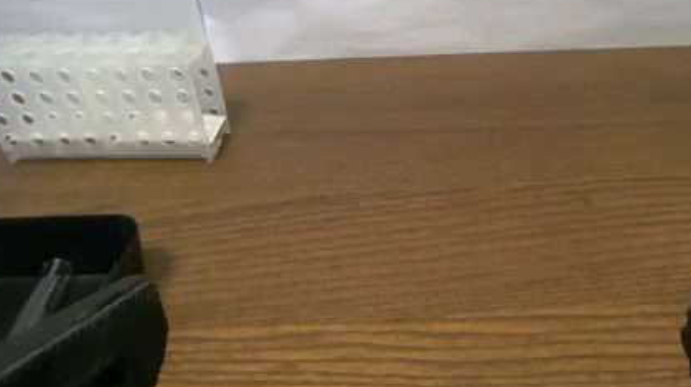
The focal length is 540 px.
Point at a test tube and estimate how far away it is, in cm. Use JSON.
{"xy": [56, 270], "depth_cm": 32.7}
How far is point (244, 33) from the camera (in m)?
0.603
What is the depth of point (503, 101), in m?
0.529
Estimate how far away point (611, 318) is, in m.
0.307
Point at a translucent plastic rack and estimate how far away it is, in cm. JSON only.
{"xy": [112, 96], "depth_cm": 42.6}
